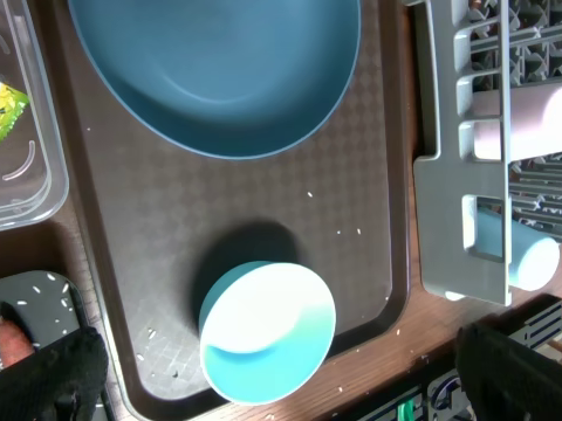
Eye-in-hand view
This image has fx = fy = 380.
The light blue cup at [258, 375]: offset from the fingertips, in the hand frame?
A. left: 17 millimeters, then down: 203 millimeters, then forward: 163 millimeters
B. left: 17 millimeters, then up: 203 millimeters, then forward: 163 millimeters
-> A. left: 17 millimeters, then down: 203 millimeters, then forward: 163 millimeters
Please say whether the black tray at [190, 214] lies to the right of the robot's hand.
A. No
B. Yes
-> A. No
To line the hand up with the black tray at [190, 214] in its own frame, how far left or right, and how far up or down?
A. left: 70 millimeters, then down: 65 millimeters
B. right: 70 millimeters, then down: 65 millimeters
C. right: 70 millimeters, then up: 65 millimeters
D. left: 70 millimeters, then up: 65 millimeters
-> A. left: 70 millimeters, then down: 65 millimeters
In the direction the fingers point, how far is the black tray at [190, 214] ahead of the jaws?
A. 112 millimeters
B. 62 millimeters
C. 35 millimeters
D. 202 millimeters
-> D. 202 millimeters
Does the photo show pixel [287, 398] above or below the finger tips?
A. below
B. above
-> A. below
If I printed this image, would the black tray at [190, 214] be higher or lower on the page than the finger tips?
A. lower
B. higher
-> B. higher
